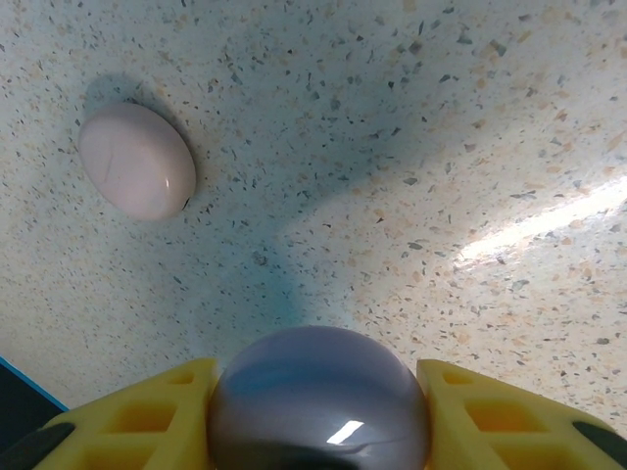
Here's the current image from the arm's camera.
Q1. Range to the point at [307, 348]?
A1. 3.1 inches

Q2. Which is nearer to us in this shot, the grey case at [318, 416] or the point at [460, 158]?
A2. the grey case at [318, 416]

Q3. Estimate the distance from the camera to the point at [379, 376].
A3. 3.1 inches

